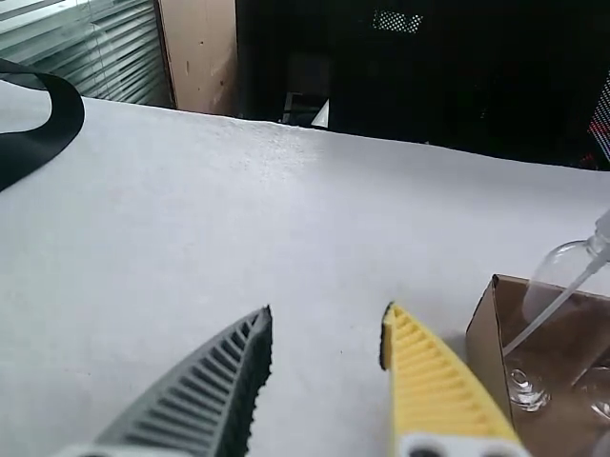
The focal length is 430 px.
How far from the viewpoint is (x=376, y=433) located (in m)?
0.221

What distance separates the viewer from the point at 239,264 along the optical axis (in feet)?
1.014

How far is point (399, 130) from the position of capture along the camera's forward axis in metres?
0.604

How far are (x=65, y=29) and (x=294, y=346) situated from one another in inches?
31.20

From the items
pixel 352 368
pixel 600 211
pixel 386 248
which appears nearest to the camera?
pixel 352 368

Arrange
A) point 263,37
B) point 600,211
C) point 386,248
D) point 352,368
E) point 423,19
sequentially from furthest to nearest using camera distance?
point 263,37 → point 423,19 → point 600,211 → point 386,248 → point 352,368

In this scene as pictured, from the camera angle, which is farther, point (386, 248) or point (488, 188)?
point (488, 188)

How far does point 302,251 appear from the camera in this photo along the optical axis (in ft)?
1.063

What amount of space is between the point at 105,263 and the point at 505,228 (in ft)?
1.029

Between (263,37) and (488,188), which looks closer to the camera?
(488,188)

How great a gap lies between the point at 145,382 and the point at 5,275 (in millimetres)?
133

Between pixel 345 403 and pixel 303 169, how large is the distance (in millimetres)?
236

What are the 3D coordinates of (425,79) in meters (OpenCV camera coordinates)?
(0.155, -0.193, 0.556)

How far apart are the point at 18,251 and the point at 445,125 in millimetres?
503

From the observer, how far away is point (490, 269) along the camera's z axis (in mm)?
321

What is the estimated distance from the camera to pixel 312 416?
226 millimetres

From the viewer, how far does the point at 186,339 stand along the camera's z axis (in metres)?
0.257

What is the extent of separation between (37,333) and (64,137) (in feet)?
0.778

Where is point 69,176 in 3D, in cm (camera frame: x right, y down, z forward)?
(-20.7, -4.6, 37.8)

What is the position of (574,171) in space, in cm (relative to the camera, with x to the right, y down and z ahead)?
(27.4, -5.9, 44.1)

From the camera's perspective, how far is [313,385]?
0.240 m

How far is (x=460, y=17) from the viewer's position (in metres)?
0.503

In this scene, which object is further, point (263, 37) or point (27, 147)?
point (263, 37)
